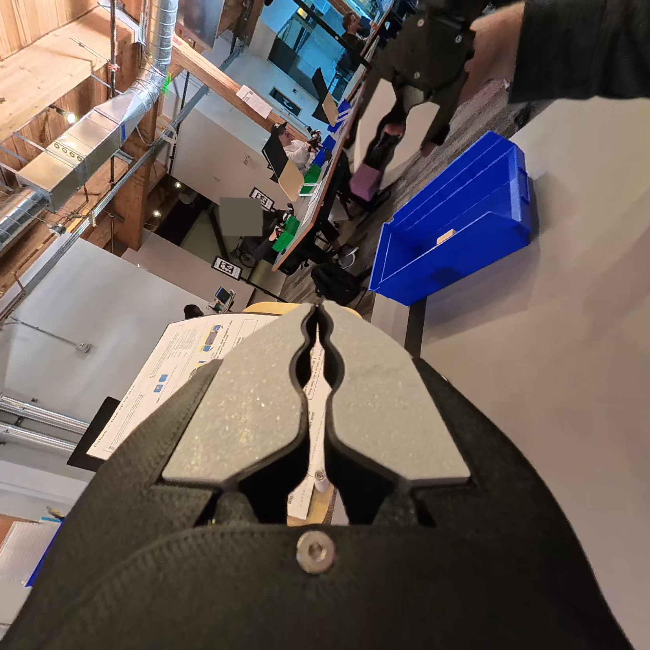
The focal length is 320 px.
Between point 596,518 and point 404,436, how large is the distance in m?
0.351

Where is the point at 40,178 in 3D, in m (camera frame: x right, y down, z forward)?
(-2.469, -1.269, 2.725)

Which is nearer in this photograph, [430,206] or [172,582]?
[172,582]

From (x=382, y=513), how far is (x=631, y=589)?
35.3cm

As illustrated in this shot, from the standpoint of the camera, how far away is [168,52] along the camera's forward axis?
3544 mm

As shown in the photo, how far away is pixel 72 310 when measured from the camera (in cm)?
395.4

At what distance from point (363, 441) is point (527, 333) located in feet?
1.481

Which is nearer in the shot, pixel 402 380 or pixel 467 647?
pixel 467 647

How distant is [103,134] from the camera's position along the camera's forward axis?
3.171 meters

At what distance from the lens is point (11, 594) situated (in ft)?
8.423

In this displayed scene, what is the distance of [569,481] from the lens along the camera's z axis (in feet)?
1.049

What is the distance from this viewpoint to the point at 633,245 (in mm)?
376

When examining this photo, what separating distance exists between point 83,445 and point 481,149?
5.895ft

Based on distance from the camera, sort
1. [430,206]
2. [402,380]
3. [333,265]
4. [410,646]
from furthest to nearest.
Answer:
[333,265] > [430,206] > [402,380] > [410,646]

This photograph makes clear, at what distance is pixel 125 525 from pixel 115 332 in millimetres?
4887

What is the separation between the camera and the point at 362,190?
14.11 inches

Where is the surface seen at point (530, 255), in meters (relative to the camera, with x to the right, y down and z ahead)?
(0.315, -0.107, 0.494)

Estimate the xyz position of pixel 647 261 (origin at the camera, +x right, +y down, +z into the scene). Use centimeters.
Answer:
(35.4, -7.0, 35.6)

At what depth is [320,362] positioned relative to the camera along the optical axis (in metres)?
0.477

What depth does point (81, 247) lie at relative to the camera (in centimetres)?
425.9

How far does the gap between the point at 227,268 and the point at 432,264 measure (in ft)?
10.084

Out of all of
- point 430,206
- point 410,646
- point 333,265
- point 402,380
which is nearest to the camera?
point 410,646
